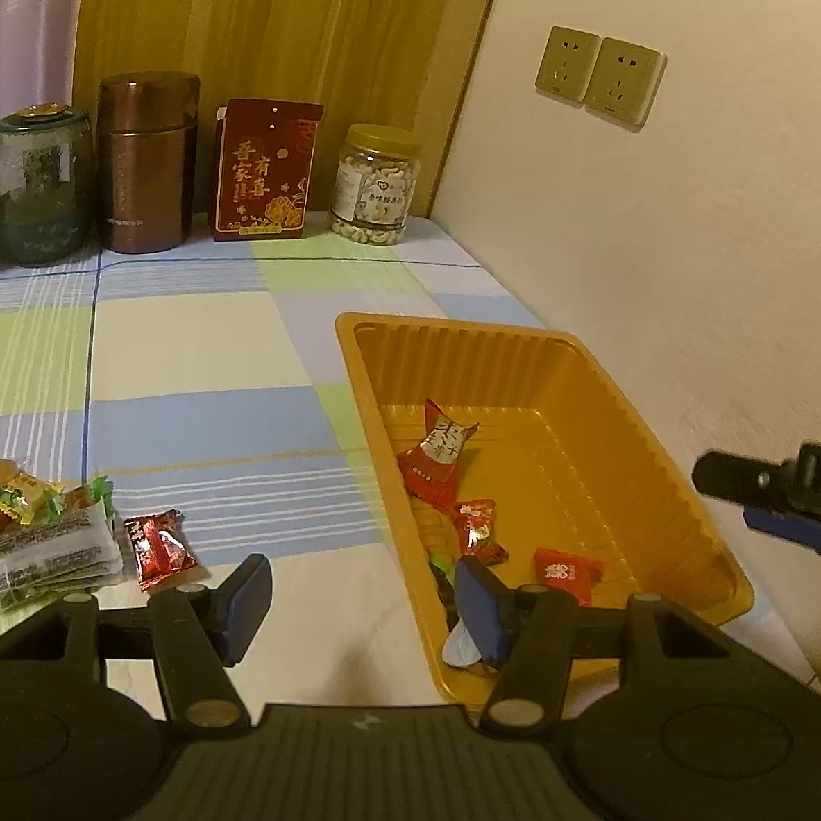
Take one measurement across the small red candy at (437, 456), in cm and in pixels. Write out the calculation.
Physical size: about 5.3 cm
Endpoints: (417, 497), (455, 423)
Size in pixels = sqrt((455 - 417)^2 + (497 - 423)^2) = 83 px
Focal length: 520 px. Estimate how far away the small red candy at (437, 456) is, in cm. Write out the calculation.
Distance from the camera = focal length * physical size / size in pixels = 520 * 5.3 / 83 = 33.2 cm
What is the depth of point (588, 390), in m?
0.379
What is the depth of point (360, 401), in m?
0.292
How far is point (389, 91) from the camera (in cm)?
55.8
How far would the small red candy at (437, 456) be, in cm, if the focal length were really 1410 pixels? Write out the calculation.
Distance from the camera = focal length * physical size / size in pixels = 1410 * 5.3 / 83 = 90.0 cm
